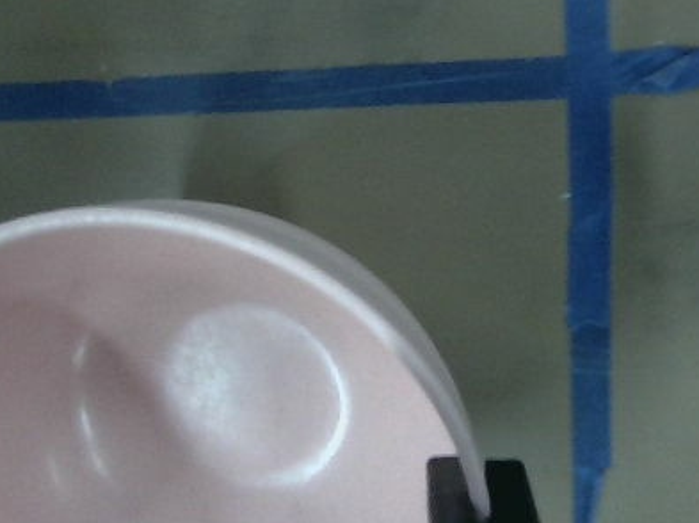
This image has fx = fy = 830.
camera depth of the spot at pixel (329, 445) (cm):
20.0
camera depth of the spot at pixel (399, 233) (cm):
20.2
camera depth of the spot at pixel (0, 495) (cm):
21.7
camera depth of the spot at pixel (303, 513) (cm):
20.1
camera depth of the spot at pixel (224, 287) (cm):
20.0
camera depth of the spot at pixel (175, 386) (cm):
21.7
